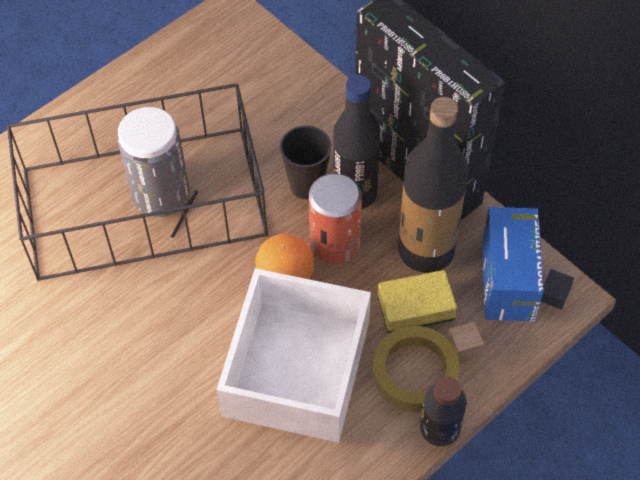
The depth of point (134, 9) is 2.8 m.
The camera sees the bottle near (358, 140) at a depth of 1.5 m.
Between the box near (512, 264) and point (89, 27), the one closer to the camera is the box near (512, 264).
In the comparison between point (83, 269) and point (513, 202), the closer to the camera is point (83, 269).
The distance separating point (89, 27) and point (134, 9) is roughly 0.1 m.
